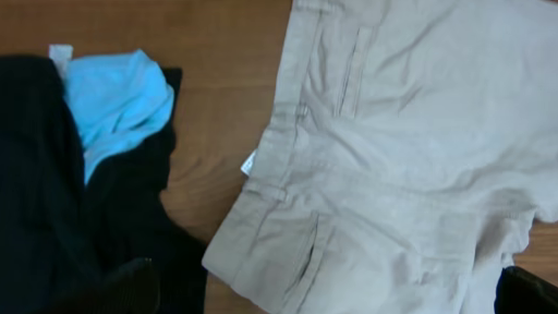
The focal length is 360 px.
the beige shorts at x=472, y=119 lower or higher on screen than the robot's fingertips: higher
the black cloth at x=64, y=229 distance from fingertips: 0.37 m
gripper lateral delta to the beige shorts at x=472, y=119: right 0.19 m
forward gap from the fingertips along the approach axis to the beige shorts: 0.37 m
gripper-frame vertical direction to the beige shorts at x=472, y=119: down
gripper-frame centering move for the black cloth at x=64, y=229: left 0.27 m, down 0.15 m
